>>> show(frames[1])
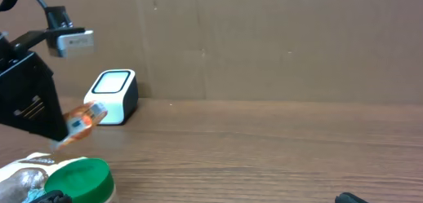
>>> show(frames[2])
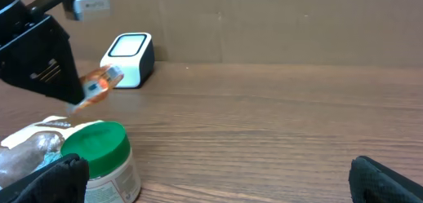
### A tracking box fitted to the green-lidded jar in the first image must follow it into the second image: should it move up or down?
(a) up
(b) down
(a) up

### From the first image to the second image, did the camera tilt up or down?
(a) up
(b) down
(b) down

